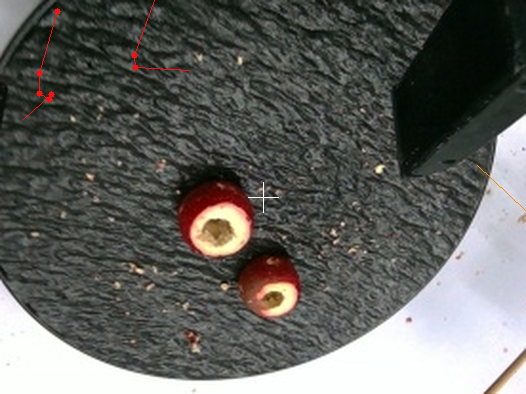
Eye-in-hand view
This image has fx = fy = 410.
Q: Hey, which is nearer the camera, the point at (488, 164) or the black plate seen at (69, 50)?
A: black plate seen at (69, 50)
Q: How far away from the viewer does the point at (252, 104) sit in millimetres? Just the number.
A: 158
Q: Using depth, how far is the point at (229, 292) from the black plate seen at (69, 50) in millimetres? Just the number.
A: 130
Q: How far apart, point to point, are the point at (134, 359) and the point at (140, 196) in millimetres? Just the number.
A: 87
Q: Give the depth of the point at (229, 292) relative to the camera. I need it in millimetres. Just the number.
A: 205
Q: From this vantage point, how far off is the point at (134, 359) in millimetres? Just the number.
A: 199
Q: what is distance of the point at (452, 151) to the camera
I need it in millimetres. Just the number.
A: 79
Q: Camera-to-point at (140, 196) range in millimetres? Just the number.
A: 166
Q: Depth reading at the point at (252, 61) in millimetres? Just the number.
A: 148
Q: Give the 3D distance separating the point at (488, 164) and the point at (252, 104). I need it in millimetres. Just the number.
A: 108
